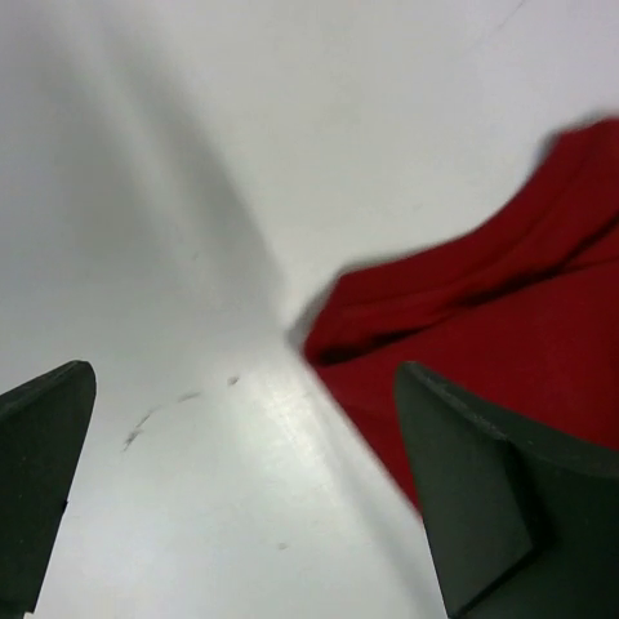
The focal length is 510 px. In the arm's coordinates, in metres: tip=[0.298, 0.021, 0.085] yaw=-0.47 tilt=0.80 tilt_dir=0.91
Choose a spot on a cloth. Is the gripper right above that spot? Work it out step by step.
Cloth: at (539, 310)
Spot straight below the gripper: (213, 329)
Offset right in the picture ≈ 0.161 m
Offset up in the picture ≈ 0.005 m
Picture right, in the arm's axes = (cos(yaw), sin(yaw)) = (cos(-0.47), sin(-0.47)) = (0.892, -0.453)
Picture up, in the arm's axes = (-sin(yaw), cos(yaw)) = (0.453, 0.892)
Move = offset right × picture right + offset up × picture up = 0.161 × (0.892, -0.453) + 0.005 × (0.453, 0.892) = (0.146, -0.068) m
Goal = tip + move = (0.298, 0.021) + (0.146, -0.068) = (0.444, -0.047) m
Length of the move = √(0.146² + (-0.068)²) = 0.161 m
Lined up (within 0.02 m)? 0.161 ≥ 0.02, so no
